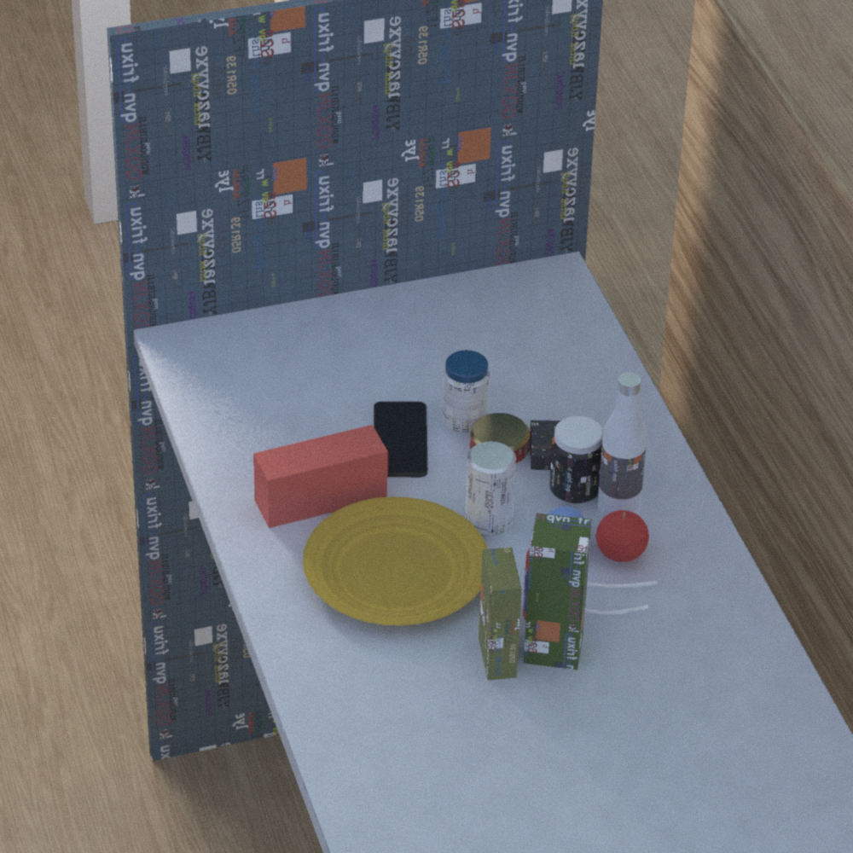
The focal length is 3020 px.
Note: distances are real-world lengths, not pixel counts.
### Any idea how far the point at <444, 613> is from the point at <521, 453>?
0.35 m

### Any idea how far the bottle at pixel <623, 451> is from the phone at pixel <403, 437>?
0.36 m

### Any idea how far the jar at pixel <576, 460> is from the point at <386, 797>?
0.61 m

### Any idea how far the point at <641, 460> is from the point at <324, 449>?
0.44 m

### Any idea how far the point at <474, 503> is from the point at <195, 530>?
0.79 m

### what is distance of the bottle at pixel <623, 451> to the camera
4.11 m

